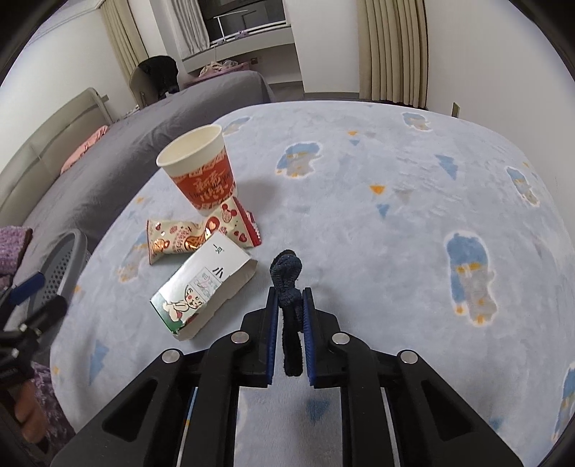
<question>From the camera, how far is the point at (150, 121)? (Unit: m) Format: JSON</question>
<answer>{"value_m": 0.614}</answer>
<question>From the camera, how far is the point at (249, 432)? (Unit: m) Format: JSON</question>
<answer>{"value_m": 0.103}</answer>
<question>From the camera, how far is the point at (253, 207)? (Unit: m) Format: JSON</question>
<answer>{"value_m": 0.223}</answer>
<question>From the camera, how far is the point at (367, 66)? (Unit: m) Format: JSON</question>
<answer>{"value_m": 1.167}</answer>
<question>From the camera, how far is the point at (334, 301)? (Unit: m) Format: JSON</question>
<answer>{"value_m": 0.149}</answer>
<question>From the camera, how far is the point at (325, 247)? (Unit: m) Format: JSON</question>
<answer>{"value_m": 0.178}</answer>
